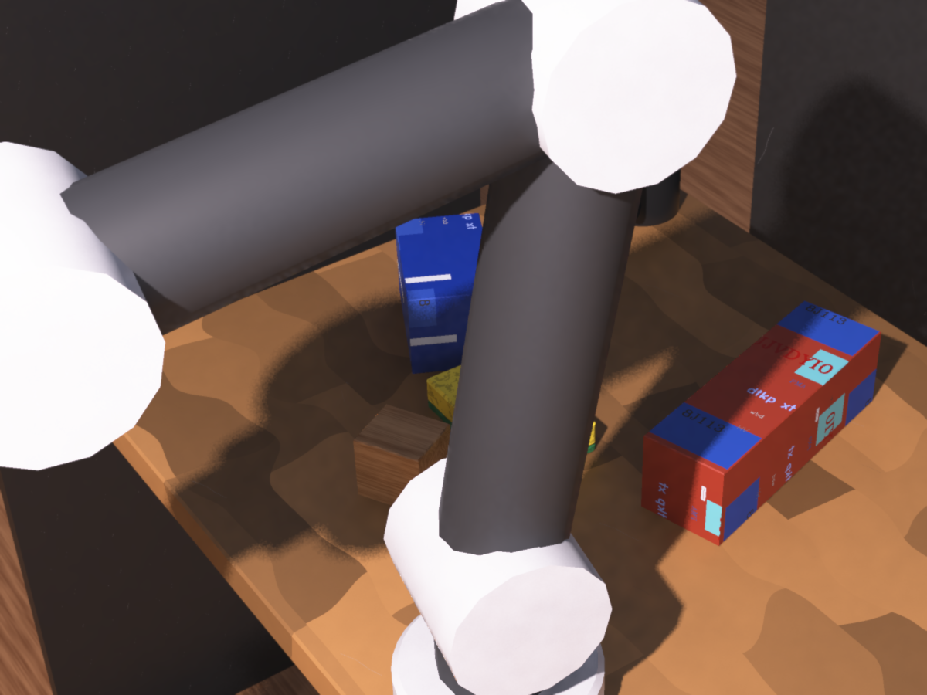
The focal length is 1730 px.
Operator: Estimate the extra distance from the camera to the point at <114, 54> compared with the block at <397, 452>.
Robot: About 14in
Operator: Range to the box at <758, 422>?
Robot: About 46in
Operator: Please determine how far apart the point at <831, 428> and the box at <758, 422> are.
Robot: About 4in
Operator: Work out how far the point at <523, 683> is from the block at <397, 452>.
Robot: About 10in
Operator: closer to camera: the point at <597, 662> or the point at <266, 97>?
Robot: The point at <597, 662>
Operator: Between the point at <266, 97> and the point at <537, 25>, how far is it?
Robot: About 35in
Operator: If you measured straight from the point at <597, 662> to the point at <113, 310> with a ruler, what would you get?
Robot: About 18in
